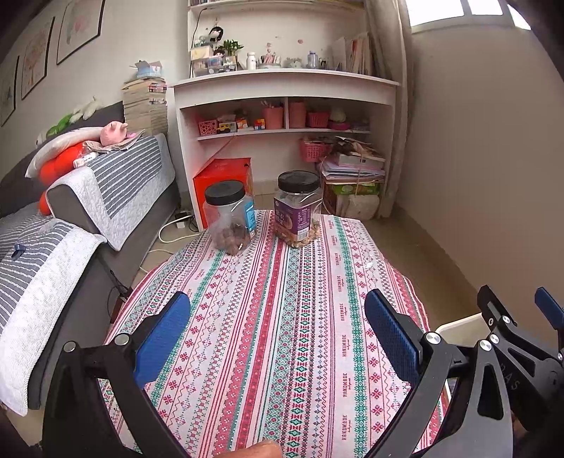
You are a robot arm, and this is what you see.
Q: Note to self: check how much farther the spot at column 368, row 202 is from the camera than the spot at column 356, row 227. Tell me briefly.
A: Roughly 41.5 cm farther from the camera.
